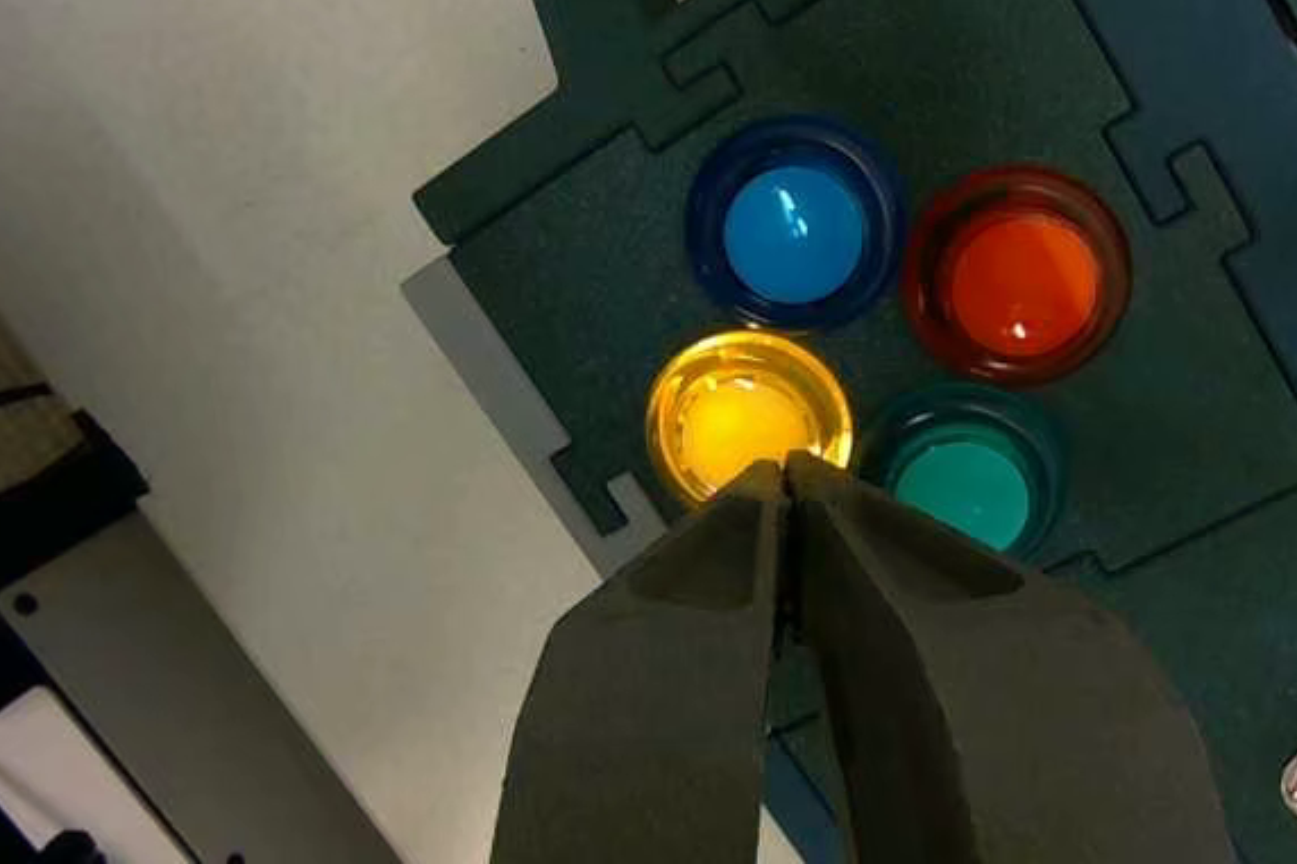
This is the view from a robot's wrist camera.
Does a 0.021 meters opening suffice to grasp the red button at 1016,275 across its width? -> Nope.
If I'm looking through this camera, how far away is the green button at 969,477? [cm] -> 14.4
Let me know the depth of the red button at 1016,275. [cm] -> 13.6
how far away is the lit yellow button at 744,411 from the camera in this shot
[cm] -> 14.8
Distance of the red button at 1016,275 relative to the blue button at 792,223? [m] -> 0.033
